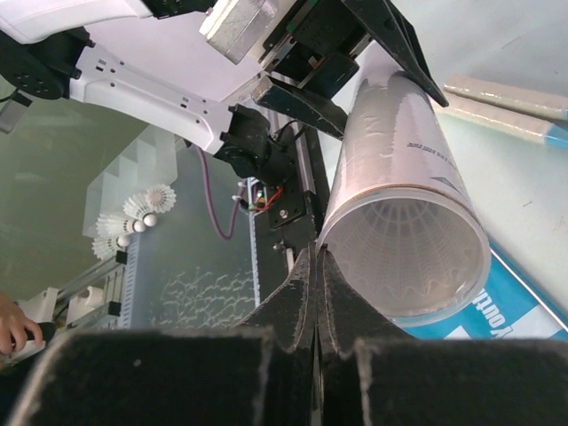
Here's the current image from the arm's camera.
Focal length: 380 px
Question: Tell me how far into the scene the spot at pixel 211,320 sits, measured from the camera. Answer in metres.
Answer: Estimated at 0.647 metres.

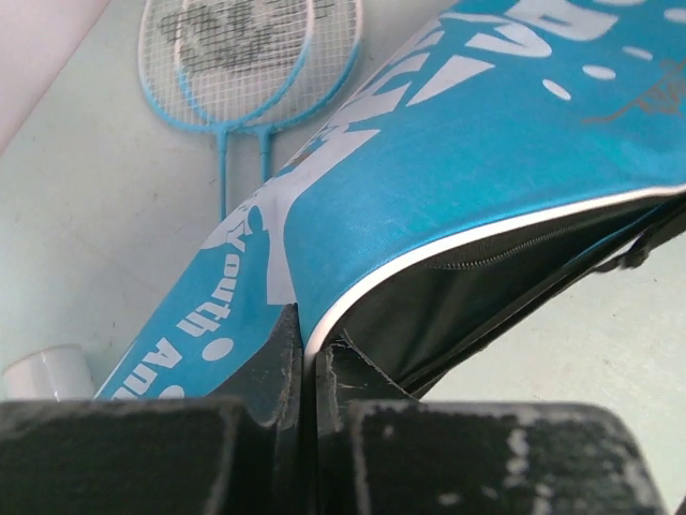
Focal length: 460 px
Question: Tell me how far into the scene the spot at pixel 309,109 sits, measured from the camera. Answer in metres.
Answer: Estimated at 0.439 metres.

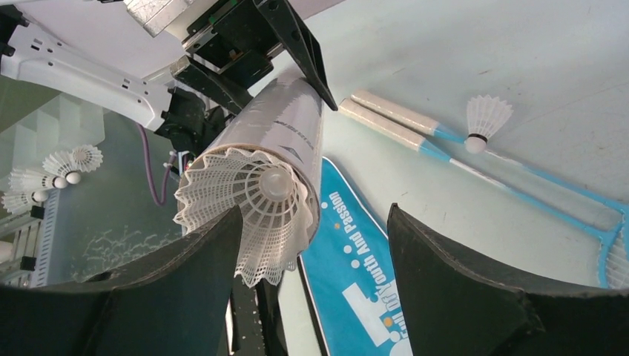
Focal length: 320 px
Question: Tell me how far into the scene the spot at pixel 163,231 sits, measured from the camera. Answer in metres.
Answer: Estimated at 0.610 metres.

